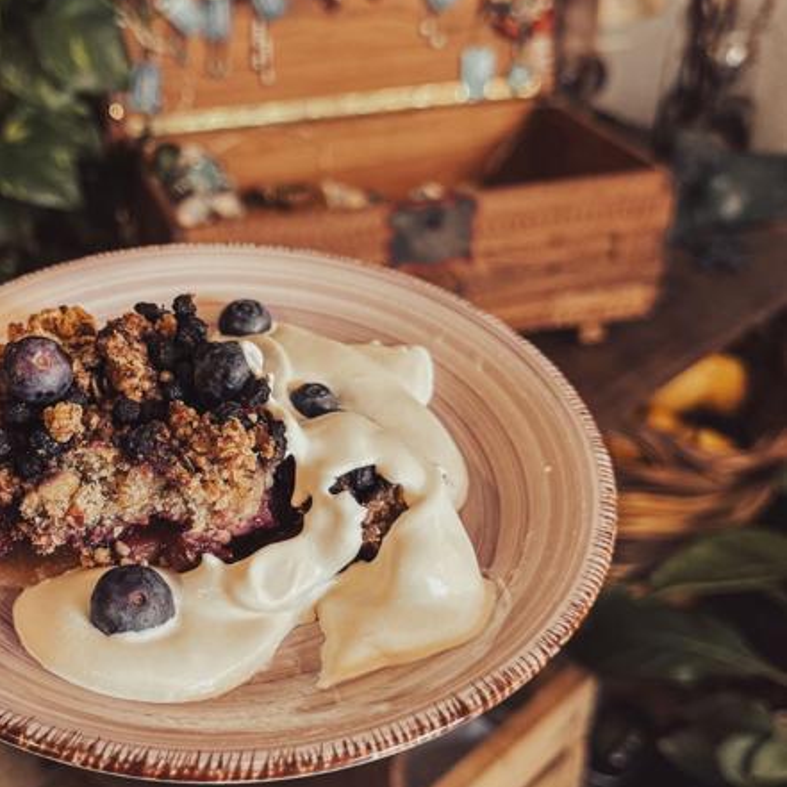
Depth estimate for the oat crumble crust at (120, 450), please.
around 0.539 m

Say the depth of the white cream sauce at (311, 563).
around 0.526 m

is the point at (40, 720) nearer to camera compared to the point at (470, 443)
yes

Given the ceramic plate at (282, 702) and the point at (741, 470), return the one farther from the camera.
the point at (741, 470)

